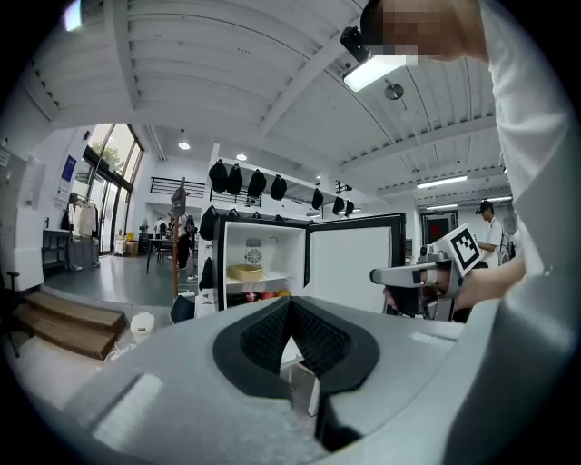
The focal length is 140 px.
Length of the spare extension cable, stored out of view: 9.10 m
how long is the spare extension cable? 9.10 m
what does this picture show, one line A wide-angle gripper view of a workshop with an open white cabinet ahead and a person in a white top close on the right.
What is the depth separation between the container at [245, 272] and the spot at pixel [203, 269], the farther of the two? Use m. 0.41 metres.
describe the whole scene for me Fisheye view from a gripper in a bright, white-ceilinged workshop, with dark textured fingers in the foreground. Ahead is an open white cabinet with black edging and a yellow container inside, and a row of black items hangs above it. A person in white is close by on the right with a second gripper device carrying a square black-and-white marker, and wooden steps sit on the left.
